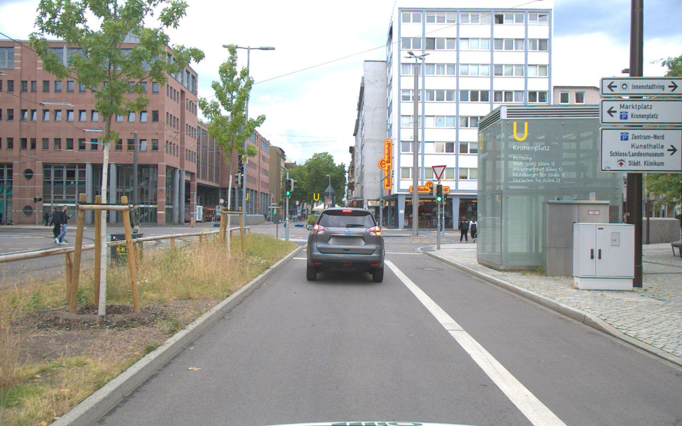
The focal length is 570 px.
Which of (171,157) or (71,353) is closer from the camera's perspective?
(71,353)

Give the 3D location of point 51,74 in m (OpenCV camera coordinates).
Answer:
(-3.75, -1.63, 7.29)

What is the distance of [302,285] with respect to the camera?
12.7 meters

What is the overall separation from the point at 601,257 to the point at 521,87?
5680cm

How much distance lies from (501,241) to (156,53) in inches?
433

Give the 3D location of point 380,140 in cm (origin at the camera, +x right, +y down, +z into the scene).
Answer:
(473, -907, 7938)

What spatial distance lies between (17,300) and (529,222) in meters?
12.4

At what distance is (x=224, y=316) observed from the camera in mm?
8570

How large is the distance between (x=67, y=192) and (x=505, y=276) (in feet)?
208

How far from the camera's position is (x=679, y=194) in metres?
21.6

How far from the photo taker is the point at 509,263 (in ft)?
51.9

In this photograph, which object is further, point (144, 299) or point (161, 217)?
point (161, 217)

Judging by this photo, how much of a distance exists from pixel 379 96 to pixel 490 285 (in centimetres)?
6783

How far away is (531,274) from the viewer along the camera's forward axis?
15103mm

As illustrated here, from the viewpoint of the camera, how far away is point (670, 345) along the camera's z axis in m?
7.01

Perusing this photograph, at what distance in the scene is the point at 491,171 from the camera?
1704 cm

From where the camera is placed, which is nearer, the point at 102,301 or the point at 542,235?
the point at 102,301

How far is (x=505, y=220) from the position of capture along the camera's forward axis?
15832 mm

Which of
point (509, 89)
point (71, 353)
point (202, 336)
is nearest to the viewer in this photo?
point (71, 353)

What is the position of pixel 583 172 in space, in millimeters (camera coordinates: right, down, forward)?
(6553, -979, 15845)

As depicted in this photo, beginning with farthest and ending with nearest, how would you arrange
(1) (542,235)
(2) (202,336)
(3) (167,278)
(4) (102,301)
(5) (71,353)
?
(1) (542,235) → (3) (167,278) → (4) (102,301) → (2) (202,336) → (5) (71,353)

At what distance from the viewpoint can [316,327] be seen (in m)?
8.02

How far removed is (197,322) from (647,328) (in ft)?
20.2
